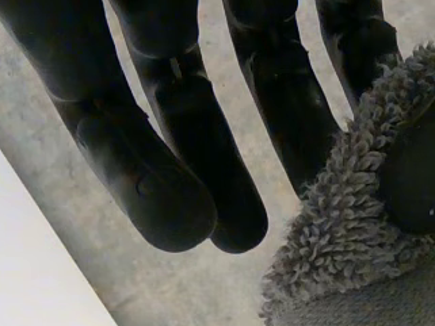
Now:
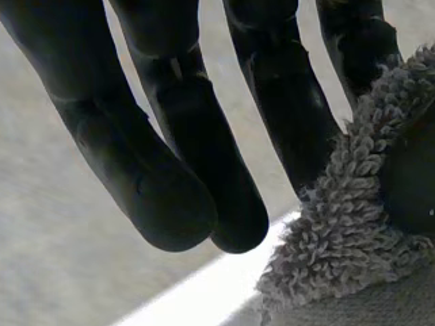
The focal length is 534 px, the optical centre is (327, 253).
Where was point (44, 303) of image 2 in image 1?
[221, 316]
